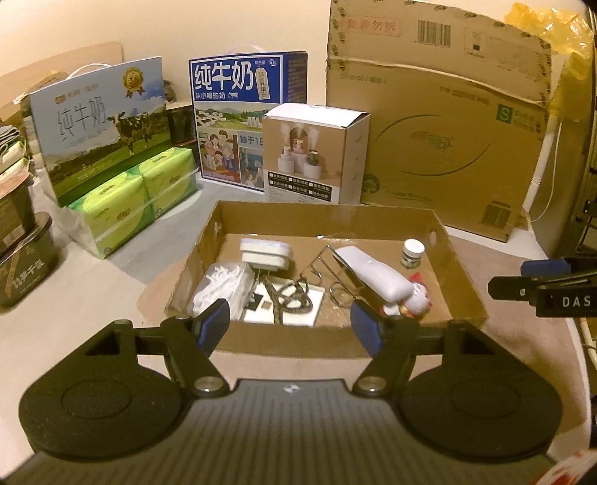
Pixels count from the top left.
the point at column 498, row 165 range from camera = 37.0 cm.
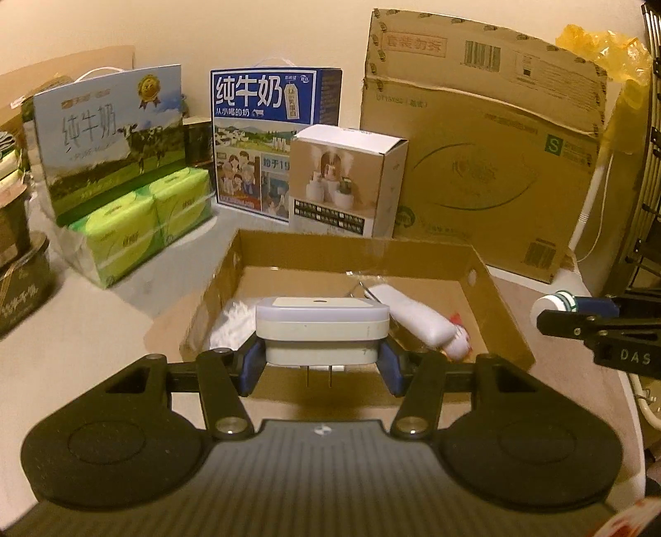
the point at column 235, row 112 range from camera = 49.0 cm.
